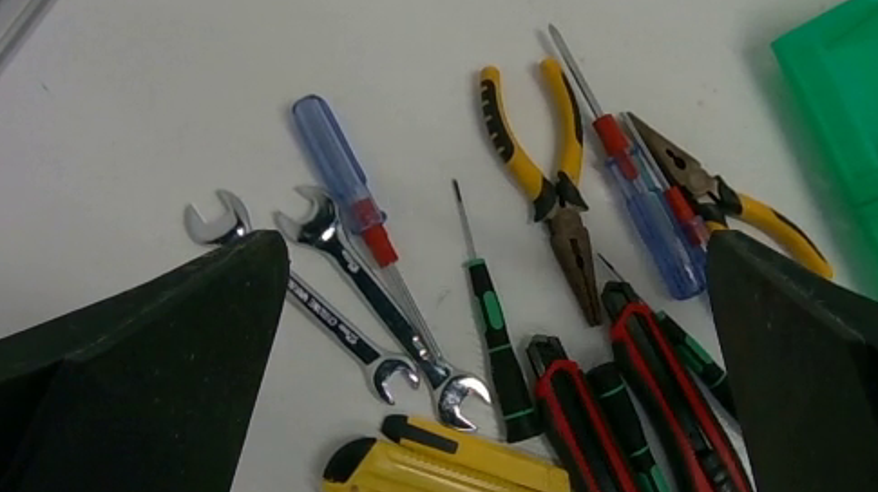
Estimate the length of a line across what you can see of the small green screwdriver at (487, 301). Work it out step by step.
Actual size: about 14.5 cm
Edges: (453, 179), (525, 437)
Size in pixels = sqrt((525 - 453)^2 + (437 - 179)^2) = 268 px
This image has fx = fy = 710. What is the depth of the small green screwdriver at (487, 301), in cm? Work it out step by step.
Distance from the camera = focal length * actual size / size in pixels = 710 * 14.5 / 268 = 38.4 cm
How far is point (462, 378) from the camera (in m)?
0.37
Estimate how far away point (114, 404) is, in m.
0.09
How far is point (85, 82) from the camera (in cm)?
37.2
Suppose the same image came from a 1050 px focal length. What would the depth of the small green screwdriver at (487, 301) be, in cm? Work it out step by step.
Distance from the camera = focal length * actual size / size in pixels = 1050 * 14.5 / 268 = 56.8 cm
